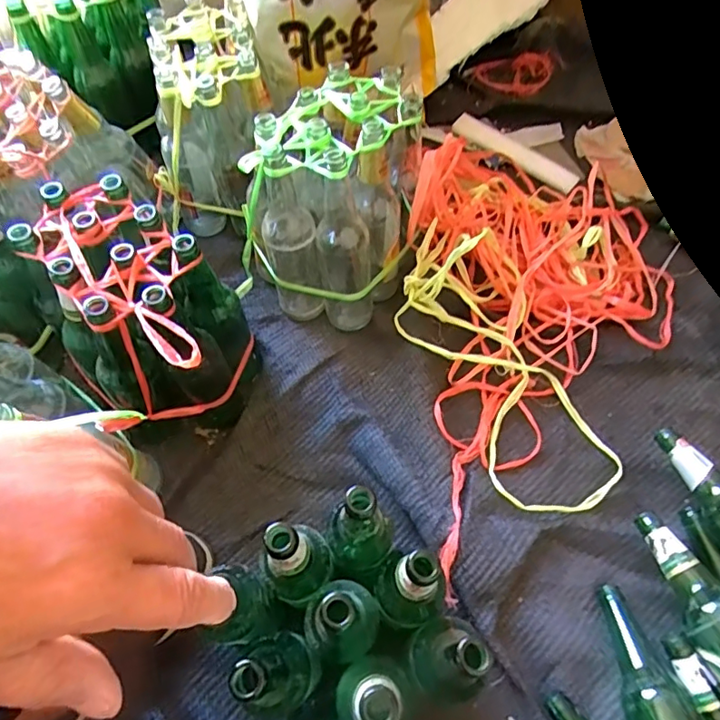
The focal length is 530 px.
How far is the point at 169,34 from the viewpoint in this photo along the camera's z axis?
72.9cm

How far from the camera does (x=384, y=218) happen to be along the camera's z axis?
0.71 m

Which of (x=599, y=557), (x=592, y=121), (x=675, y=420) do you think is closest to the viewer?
(x=599, y=557)

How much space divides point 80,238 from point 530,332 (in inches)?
22.90

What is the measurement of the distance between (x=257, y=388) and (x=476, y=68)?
0.81 meters

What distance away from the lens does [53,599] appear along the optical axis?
167 millimetres

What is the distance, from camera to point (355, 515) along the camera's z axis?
1.426 ft

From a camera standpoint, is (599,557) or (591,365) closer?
(599,557)

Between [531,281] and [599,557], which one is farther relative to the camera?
[531,281]

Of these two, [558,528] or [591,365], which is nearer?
[558,528]

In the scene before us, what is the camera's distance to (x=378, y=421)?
72.2 cm

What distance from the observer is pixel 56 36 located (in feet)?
2.78

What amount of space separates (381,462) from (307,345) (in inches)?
7.83

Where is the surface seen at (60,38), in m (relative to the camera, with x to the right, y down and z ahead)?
(-0.473, -0.508, 0.844)

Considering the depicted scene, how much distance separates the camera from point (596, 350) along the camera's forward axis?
0.73 meters

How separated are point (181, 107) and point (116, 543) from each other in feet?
2.09

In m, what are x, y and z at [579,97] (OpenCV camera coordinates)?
(0.431, -0.514, 1.047)

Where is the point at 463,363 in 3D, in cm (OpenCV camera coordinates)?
(14.2, 0.4, 72.9)

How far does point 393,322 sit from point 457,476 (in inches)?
8.92

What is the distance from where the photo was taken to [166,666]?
596 millimetres

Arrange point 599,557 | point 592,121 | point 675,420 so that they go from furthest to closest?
point 592,121
point 675,420
point 599,557

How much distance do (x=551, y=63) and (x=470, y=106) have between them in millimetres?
230

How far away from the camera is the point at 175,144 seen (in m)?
0.75
